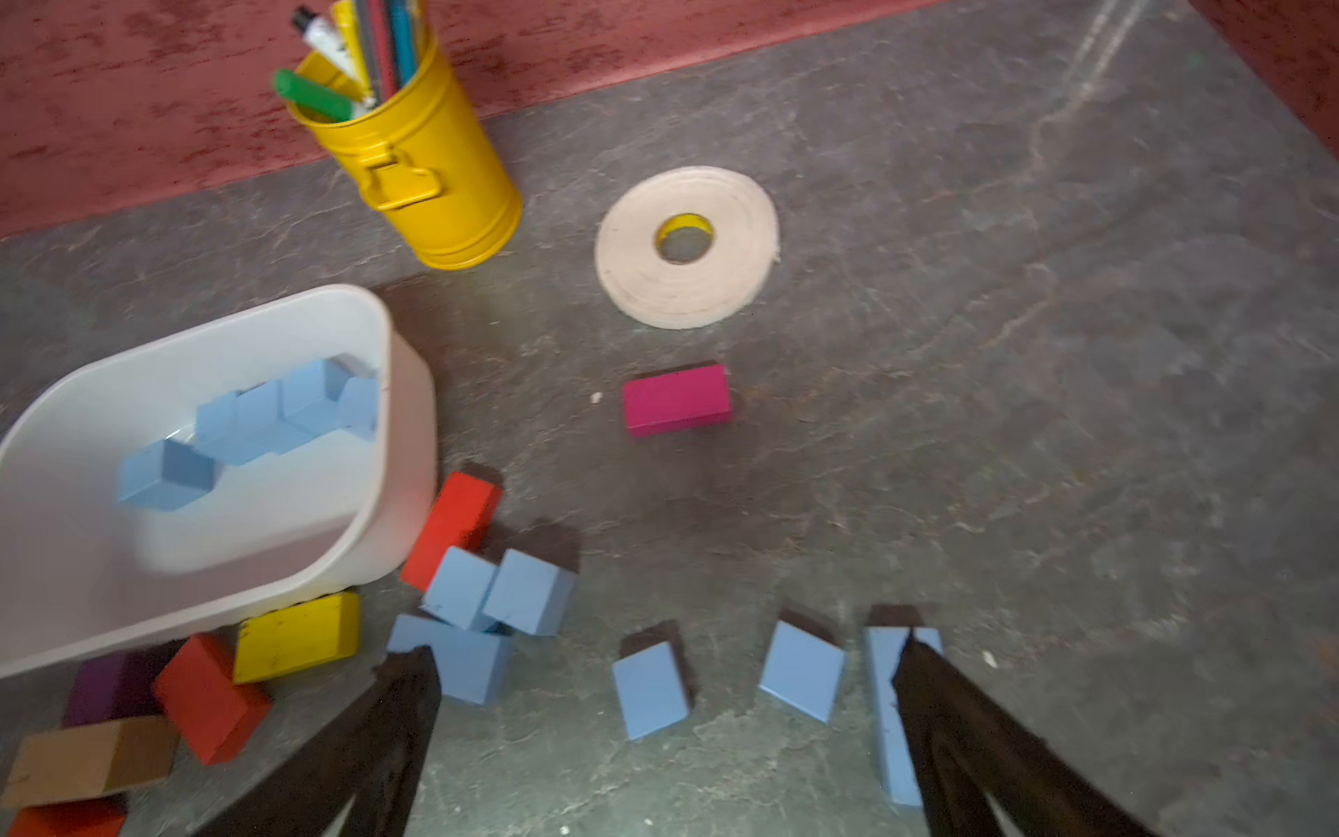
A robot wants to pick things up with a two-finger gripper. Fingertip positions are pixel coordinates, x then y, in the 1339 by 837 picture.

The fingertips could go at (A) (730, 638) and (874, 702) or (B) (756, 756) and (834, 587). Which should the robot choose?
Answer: B

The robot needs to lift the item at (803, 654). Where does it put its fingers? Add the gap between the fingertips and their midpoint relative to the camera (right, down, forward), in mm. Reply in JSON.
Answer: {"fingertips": [[759, 739], [836, 604]], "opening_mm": 66, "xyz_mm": [64, 111, 217]}

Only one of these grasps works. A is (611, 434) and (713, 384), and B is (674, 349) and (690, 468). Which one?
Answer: B

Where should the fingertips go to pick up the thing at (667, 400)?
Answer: [[674, 366], [682, 449]]

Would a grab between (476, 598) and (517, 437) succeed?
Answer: No

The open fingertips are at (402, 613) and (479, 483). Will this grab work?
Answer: No

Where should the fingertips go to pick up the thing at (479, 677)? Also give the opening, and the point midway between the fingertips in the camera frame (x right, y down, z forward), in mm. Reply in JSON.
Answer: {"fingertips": [[462, 726], [498, 534]], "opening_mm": 86, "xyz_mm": [-93, 104, 245]}

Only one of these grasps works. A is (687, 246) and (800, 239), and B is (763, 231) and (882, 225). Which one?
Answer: A

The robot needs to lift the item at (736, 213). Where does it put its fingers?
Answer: [[684, 239], [710, 350]]

